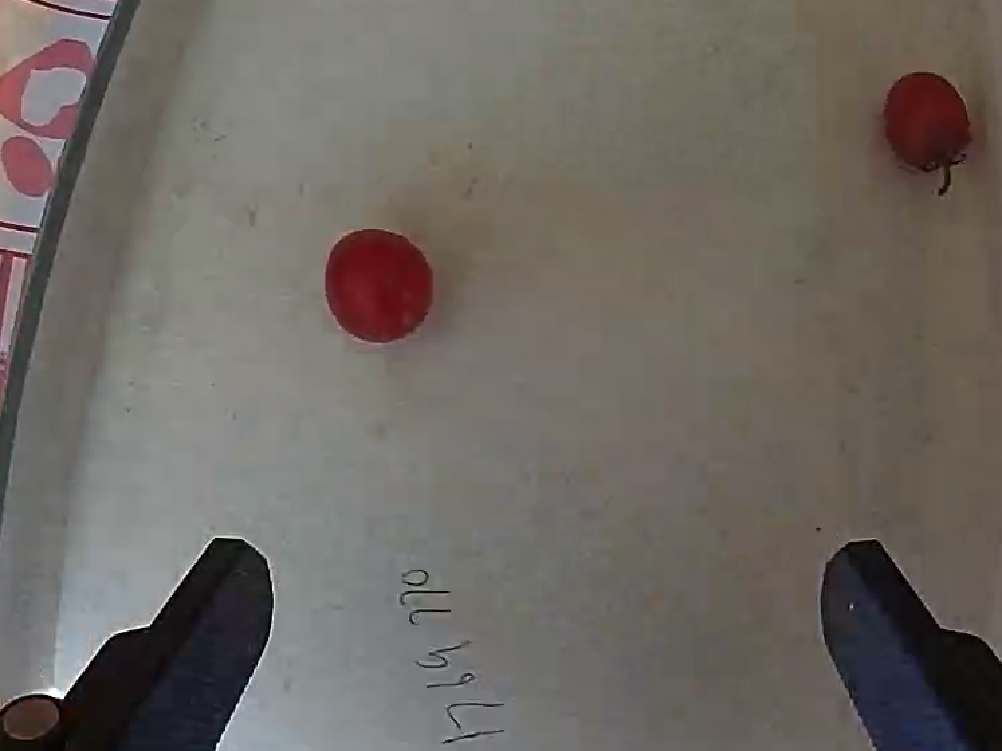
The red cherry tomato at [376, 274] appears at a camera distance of 16.2 cm.
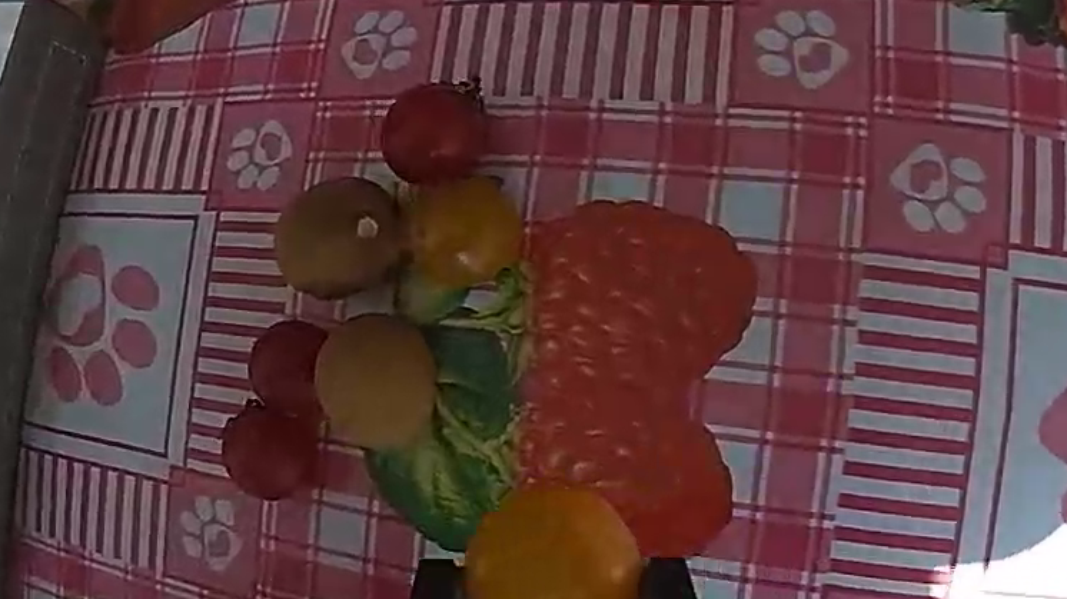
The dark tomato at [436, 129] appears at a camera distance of 17.1 cm.
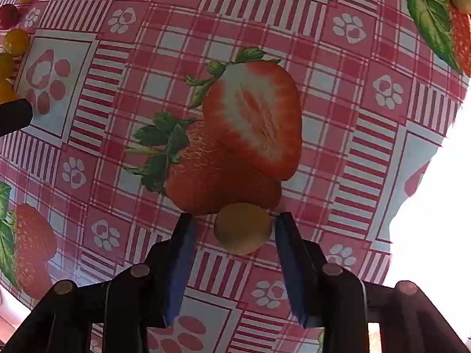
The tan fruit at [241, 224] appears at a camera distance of 10.8 cm.
